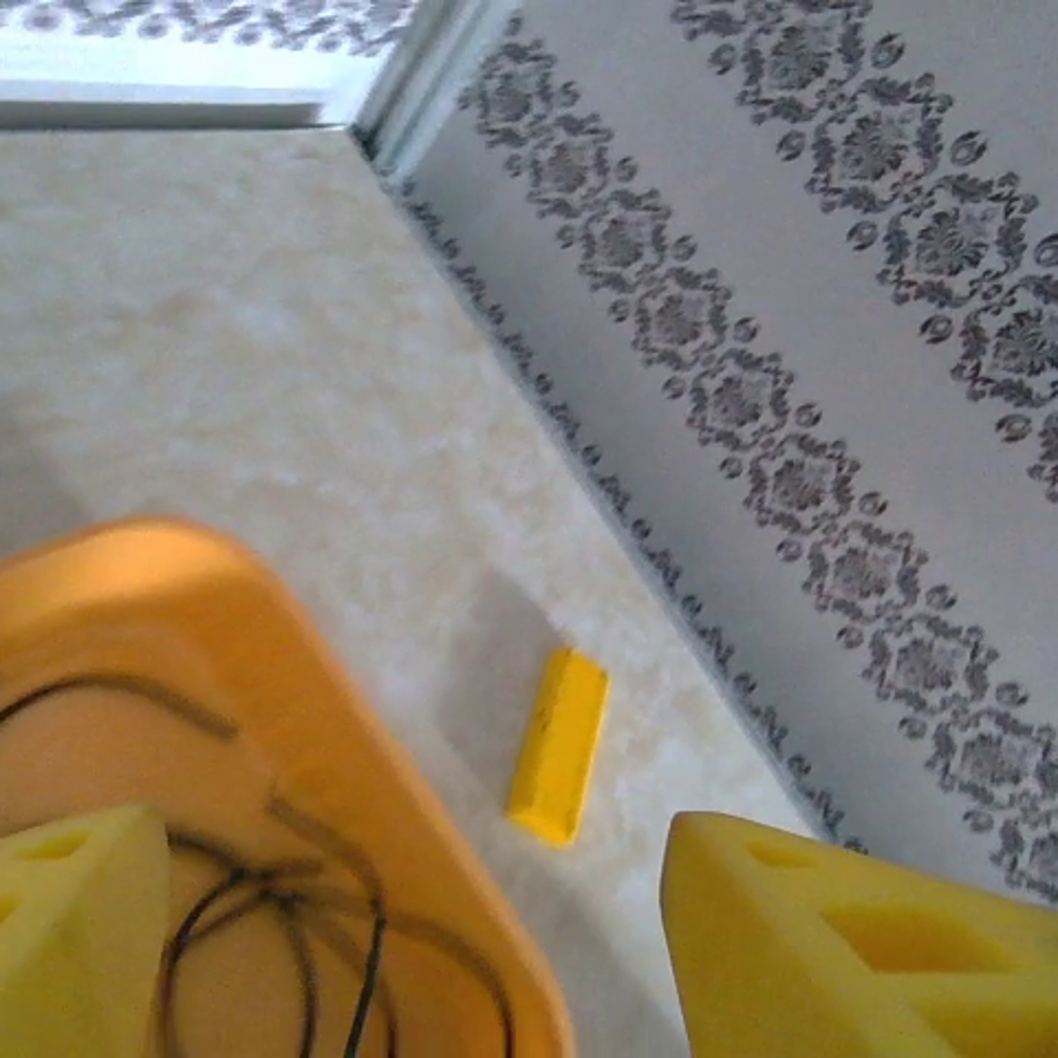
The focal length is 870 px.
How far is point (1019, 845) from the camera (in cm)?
46.5
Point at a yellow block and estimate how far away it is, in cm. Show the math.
Pixel: (558, 743)
Opposite edges: (538, 839), (580, 651)
Apparent size = √((580 − 538)² + (839 − 651)²) = 193 px
Physical size ≈ 9.2 cm
Distance from the camera = focal length × physical size ÷ apparent size = 870 × 9.2 ÷ 193 = 41.5 cm
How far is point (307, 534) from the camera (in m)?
0.397
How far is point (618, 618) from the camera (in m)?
0.473
